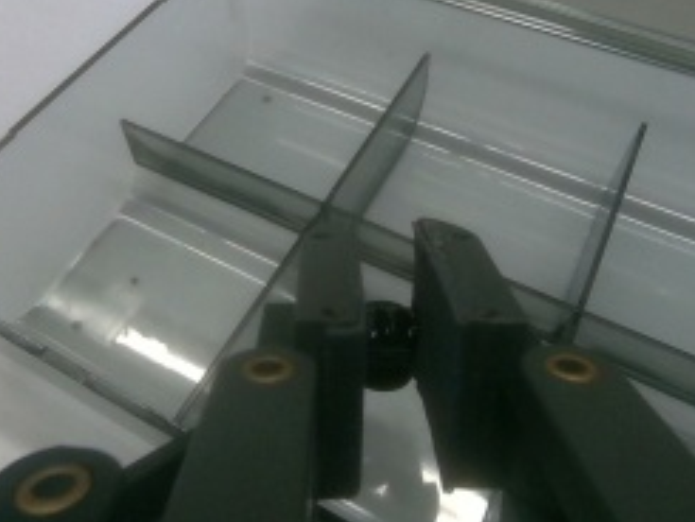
(1) How far is it from the box at pixel (86, 174) over to pixel (279, 60)? Round it. Say it as you would aloud.
Solution: seven centimetres
(2) How far from the camera would you say the divider at pixel (375, 160) is? Round it. Say it as you would aloud.
Solution: sixteen centimetres
(3) Report the depth value at the box at pixel (86, 174). Round it. Say it as you would aloud.
Solution: fifteen centimetres
